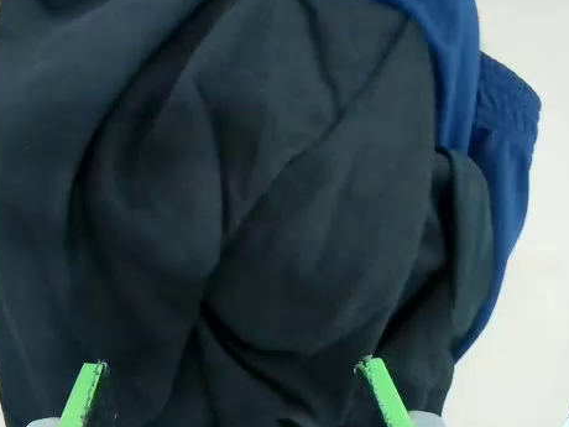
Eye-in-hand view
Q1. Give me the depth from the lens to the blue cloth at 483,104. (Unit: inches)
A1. 8.0 inches or so.

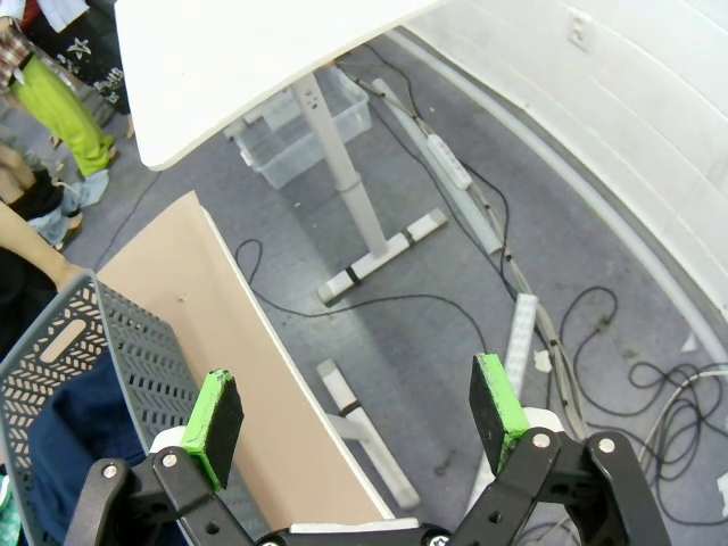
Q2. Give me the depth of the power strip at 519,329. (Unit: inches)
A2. 46.6 inches or so.

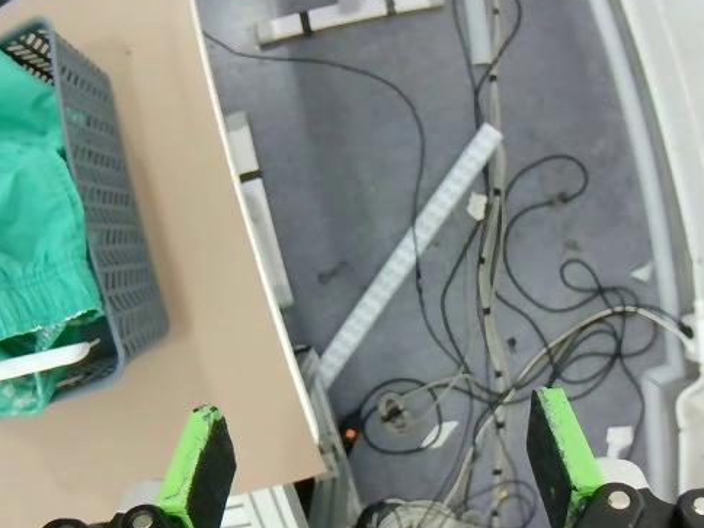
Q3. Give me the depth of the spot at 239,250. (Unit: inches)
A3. 18.7 inches or so.

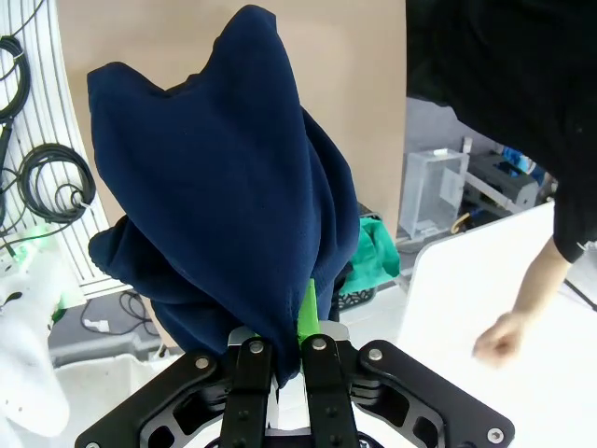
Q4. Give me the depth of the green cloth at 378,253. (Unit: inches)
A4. 23.9 inches or so.

